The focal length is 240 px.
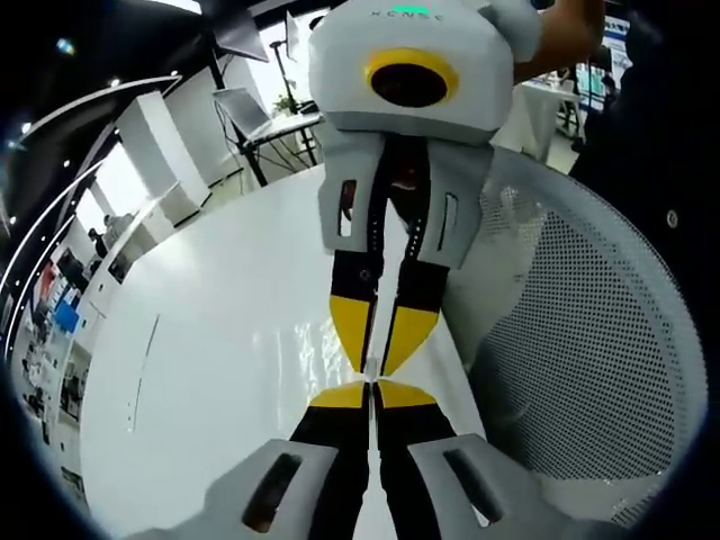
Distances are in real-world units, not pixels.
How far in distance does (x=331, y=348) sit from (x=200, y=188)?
4767 mm

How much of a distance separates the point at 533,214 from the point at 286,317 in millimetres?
315

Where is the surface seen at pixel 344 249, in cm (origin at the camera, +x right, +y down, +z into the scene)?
(-1.0, -1.0, 11.3)

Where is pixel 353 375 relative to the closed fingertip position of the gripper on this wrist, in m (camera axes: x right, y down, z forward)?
(-0.011, 0.061, 0.111)

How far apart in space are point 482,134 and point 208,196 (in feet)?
16.413

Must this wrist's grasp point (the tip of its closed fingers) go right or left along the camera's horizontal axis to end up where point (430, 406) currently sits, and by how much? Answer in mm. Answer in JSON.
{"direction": "right", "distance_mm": 27}

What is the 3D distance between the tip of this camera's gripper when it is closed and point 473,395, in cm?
13.8

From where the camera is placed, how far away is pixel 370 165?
0.099 meters

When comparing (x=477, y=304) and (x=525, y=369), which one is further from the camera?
(x=477, y=304)

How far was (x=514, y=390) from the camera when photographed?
0.173m

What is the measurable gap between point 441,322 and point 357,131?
213 millimetres

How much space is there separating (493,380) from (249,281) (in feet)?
1.296

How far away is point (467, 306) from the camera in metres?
0.244

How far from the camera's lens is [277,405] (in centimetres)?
22.7

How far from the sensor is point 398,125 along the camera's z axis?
0.266ft

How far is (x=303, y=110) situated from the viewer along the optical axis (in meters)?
0.814

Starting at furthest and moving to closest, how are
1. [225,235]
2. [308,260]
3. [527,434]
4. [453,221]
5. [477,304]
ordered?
[225,235] → [308,260] → [477,304] → [527,434] → [453,221]

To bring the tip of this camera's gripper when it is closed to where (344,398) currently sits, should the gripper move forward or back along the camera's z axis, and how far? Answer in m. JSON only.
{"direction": "back", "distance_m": 0.039}

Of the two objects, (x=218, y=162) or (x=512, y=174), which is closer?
(x=512, y=174)

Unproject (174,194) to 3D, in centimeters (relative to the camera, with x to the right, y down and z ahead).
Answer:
(-327.6, -130.8, 293.4)

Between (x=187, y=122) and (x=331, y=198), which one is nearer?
(x=331, y=198)

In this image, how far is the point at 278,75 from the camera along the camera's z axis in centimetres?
285.9

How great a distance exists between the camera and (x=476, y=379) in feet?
0.678

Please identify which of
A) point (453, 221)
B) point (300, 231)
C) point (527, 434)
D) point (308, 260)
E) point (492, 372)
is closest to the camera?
point (453, 221)

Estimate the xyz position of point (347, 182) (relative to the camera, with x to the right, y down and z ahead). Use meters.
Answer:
(-0.009, -0.040, 0.104)

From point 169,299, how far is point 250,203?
0.368 meters

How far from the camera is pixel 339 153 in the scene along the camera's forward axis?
9.8cm
